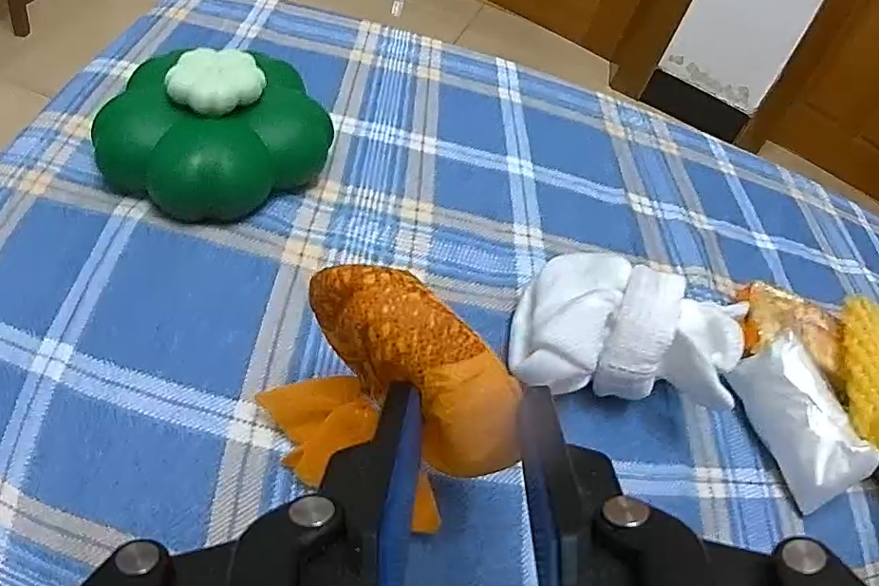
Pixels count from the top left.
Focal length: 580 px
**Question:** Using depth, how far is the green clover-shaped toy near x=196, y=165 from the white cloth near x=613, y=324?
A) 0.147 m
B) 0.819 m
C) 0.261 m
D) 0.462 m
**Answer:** A) 0.147 m

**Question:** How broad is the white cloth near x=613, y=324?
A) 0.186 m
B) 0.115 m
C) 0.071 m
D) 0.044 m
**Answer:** D) 0.044 m

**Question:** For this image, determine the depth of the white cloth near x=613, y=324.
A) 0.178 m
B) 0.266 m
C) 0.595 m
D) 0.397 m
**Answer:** A) 0.178 m

